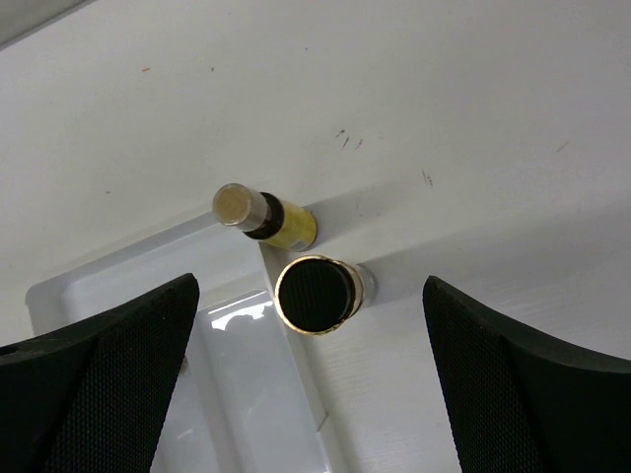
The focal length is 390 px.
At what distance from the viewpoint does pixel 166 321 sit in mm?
120

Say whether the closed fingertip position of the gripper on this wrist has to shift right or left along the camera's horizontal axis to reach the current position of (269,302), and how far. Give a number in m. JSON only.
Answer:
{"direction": "left", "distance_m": 0.049}

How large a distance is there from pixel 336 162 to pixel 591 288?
254 millimetres

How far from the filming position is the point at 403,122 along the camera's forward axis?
1.242 feet

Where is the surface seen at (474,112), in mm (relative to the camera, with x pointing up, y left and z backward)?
(115, -143, -365)

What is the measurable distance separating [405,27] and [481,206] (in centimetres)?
19.7

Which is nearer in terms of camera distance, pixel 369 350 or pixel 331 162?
pixel 369 350

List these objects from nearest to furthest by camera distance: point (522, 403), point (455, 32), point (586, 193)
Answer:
1. point (522, 403)
2. point (586, 193)
3. point (455, 32)

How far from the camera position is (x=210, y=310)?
1.310ft

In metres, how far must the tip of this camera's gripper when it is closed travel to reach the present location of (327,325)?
0.063

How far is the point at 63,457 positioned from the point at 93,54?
0.528 metres

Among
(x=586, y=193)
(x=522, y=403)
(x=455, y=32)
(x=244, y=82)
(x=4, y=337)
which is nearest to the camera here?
(x=522, y=403)

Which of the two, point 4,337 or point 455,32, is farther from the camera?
point 4,337

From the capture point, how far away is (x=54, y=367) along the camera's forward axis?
0.233 ft

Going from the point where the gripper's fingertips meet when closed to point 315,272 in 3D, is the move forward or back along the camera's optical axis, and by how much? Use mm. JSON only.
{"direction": "forward", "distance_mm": 60}

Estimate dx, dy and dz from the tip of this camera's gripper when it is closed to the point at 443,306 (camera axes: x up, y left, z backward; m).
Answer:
(-0.004, -0.044, 0.026)

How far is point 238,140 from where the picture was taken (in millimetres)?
415

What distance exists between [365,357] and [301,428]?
92 millimetres

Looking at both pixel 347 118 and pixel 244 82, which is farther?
pixel 244 82

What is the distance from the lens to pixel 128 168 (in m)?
0.442

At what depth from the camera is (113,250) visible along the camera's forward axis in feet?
1.423

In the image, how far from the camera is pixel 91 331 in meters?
0.089

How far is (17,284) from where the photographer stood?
459 millimetres

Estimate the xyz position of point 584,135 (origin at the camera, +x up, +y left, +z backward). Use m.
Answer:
(0.088, -0.232, -0.342)

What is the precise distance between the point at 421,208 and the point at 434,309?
246mm

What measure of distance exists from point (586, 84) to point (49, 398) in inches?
16.98

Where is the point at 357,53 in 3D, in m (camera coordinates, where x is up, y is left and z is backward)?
(0.185, -0.034, -0.396)
